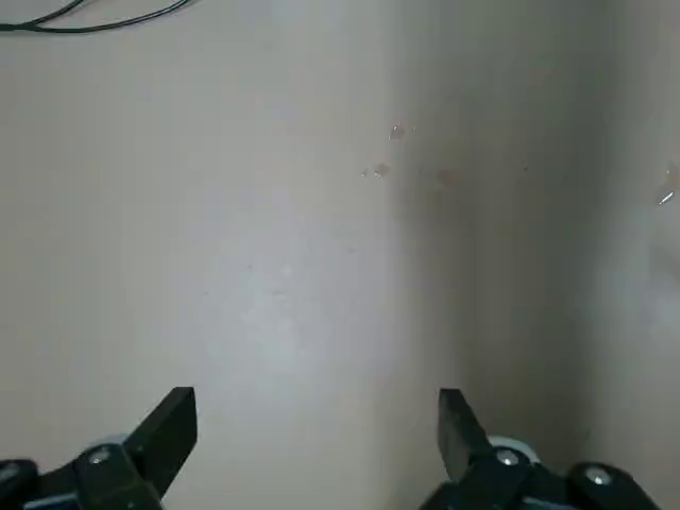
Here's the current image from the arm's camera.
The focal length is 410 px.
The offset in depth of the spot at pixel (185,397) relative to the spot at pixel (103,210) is -0.44 m.
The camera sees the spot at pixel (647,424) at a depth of 0.59 m.
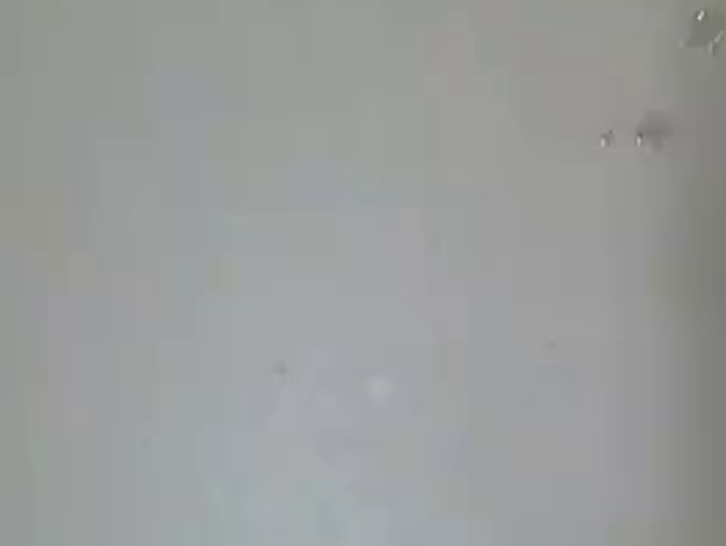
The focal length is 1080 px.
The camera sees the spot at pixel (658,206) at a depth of 0.53 m.
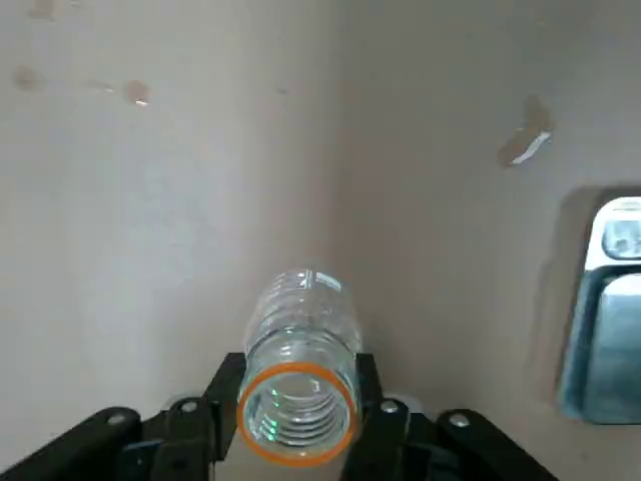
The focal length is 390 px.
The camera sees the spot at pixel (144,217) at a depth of 0.32 m.
